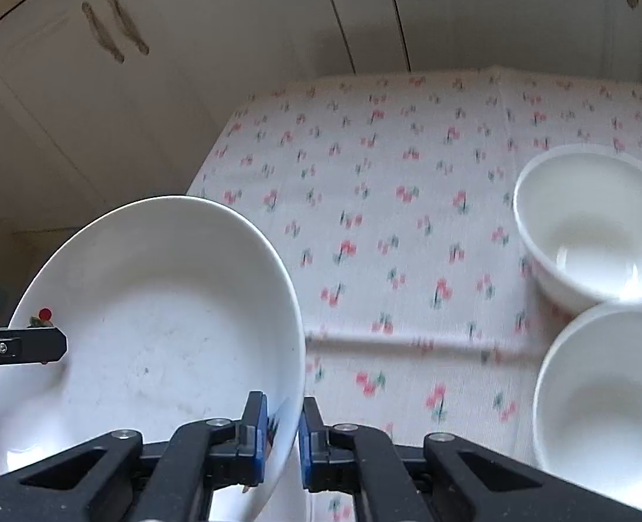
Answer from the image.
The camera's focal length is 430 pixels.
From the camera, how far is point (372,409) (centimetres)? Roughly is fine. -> About 24 cm
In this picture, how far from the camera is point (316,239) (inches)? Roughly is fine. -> About 13 in
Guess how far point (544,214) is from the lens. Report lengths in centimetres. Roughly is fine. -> About 25 cm
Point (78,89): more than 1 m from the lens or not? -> No
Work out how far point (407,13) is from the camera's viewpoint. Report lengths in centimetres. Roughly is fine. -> About 54 cm
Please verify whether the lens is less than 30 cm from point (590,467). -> Yes
